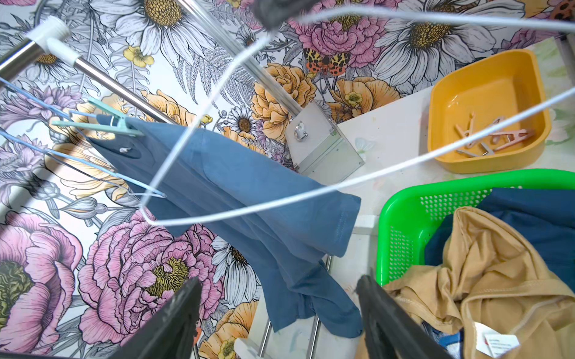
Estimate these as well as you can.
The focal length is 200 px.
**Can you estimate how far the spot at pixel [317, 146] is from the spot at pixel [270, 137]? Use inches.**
Roughly 11.8 in in a straight line.

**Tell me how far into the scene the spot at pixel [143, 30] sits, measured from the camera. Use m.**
Depth: 0.577 m.

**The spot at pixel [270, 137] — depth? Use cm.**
Close to 83.7 cm.

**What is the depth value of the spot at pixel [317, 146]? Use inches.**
23.3 in from the camera.

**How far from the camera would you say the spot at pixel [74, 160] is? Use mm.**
About 460 mm from the camera.

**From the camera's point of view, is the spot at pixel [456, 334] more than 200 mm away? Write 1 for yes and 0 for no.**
1

